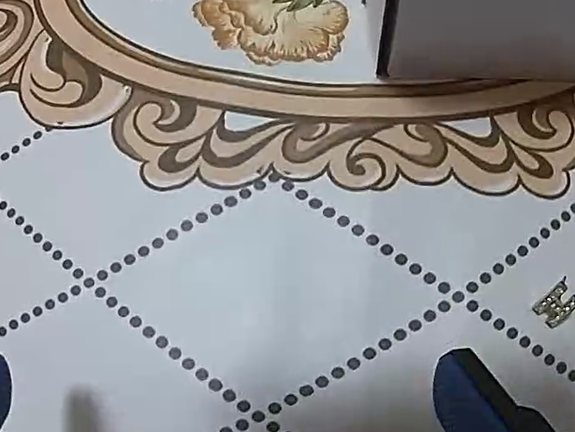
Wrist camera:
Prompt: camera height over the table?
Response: 13.8 cm

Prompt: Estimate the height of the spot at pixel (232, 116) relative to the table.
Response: 0.0 cm

